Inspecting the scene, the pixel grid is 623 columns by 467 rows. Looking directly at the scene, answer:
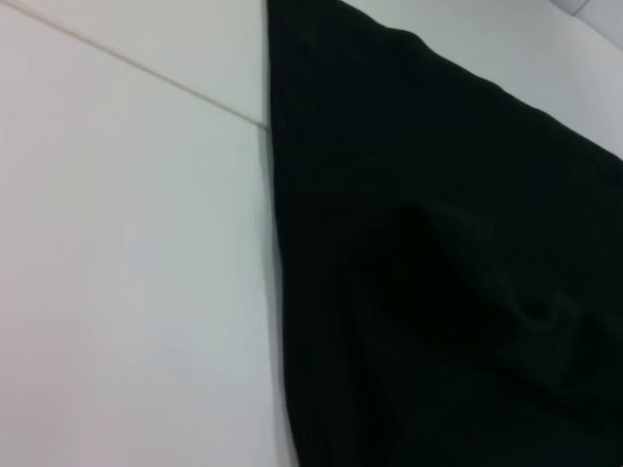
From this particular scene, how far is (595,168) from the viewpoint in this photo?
524 mm

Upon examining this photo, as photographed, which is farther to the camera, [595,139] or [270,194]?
[595,139]

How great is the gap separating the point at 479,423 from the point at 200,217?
0.489 ft

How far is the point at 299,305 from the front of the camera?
0.239m

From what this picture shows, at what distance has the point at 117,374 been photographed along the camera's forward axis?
0.614 feet

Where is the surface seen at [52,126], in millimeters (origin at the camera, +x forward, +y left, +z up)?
(230, 97, 42)

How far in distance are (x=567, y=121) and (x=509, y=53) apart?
8.7 cm

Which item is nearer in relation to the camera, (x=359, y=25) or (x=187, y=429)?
(x=187, y=429)

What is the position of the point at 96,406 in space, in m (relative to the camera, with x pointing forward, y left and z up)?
(0.178, 0.062, -0.051)

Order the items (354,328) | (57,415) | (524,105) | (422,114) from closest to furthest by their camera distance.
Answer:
(57,415)
(354,328)
(422,114)
(524,105)

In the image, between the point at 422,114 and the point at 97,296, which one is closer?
the point at 97,296

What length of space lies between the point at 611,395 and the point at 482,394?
0.105 m

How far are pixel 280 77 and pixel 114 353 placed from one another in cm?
20.0

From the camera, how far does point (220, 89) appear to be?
0.301m

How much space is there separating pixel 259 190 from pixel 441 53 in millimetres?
286

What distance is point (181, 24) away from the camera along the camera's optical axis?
315 mm

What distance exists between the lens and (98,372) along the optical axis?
18.4cm

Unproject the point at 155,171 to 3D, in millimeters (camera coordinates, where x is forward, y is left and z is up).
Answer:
(246, 62, 27)

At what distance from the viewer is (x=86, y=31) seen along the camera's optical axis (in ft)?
0.890

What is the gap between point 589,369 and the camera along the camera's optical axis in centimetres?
33.0

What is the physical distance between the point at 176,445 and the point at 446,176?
0.252 meters

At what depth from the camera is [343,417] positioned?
0.724 ft

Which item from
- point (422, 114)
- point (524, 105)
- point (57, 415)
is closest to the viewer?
point (57, 415)
